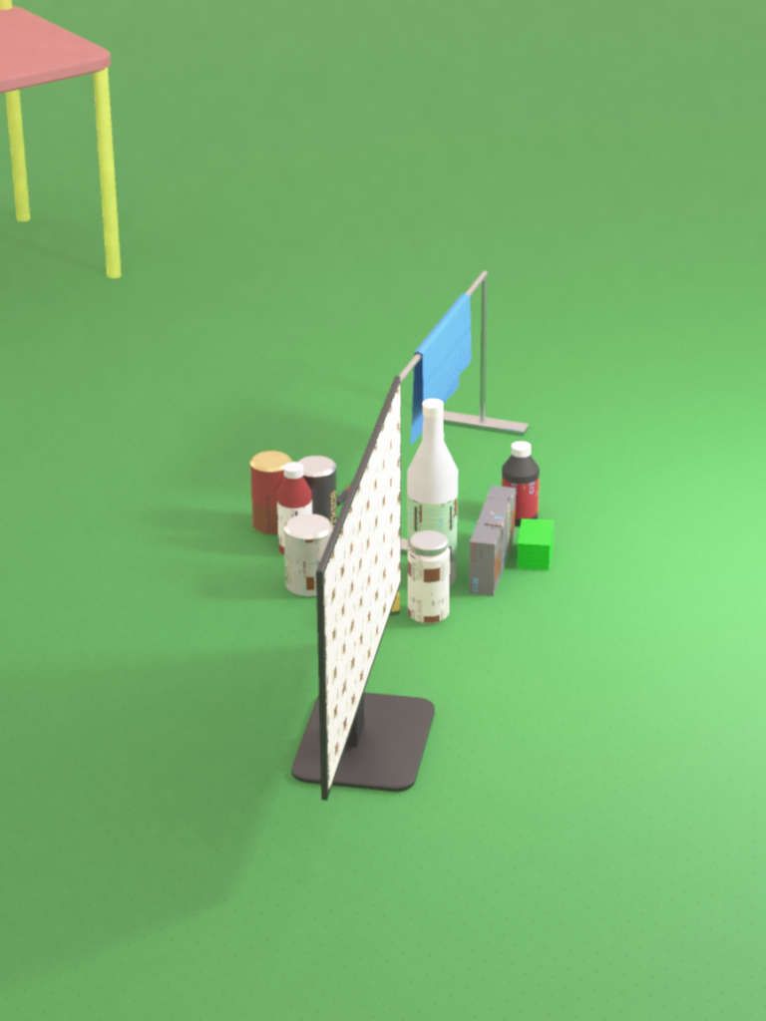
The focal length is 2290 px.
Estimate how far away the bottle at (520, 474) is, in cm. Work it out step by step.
Physical size ~ 13.2 cm
Edges: (520, 442), (520, 521)
Size in pixels = 521 - 442 = 79 px
Distance = focal length * physical size / size in pixels = 2290 * 13.2 / 79 = 382.6 cm
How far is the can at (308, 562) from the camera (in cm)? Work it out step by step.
Physical size ~ 12.5 cm
Edges: (308, 514), (308, 596)
Size in pixels = 596 - 514 = 82 px
Distance = focal length * physical size / size in pixels = 2290 * 12.5 / 82 = 349.1 cm
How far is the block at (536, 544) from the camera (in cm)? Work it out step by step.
Physical size ~ 5.3 cm
Edges: (518, 544), (551, 545)
Size in pixels = sqrt((551 - 518)**2 + (545 - 544)**2) = 33 px
Distance = focal length * physical size / size in pixels = 2290 * 5.3 / 33 = 367.8 cm
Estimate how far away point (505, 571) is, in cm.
357.5
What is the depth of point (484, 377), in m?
3.962
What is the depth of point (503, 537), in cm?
354.4
